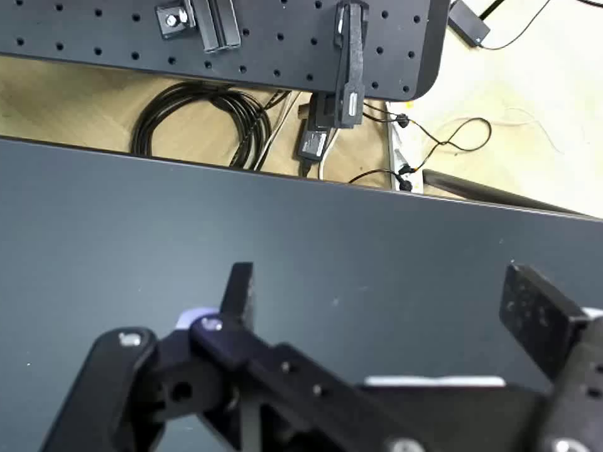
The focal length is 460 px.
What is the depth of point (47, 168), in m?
0.404
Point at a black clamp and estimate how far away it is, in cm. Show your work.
Position in the image: (213, 26)
Edge pixels: (160, 26), (237, 26)
Size in pixels = 237 − 160 = 77 px
Physical size ≈ 6.2 cm
Depth = focal length × physical size ÷ size in pixels = 460 × 6.2 ÷ 77 = 37.0 cm
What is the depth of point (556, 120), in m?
1.290
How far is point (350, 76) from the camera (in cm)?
38.8
